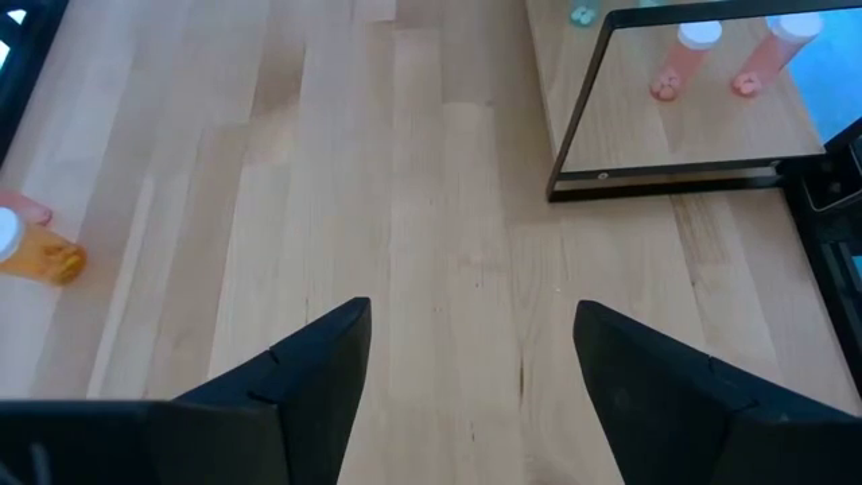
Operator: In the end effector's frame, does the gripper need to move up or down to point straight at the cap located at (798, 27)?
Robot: up
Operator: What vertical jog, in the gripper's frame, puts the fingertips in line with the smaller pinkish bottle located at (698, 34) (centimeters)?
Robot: 9.1cm up
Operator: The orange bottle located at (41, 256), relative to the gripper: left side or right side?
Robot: left
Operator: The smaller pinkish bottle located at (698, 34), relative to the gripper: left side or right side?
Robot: right
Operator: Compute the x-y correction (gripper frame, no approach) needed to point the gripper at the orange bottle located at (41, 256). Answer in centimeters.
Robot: 32.1cm left; 6.8cm down
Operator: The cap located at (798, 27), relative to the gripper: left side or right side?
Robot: right
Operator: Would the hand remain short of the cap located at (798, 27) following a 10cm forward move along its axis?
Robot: yes
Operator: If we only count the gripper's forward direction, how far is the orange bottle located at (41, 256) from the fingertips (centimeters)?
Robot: 21.9cm
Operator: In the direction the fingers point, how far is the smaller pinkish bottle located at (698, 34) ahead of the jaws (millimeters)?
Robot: 227mm
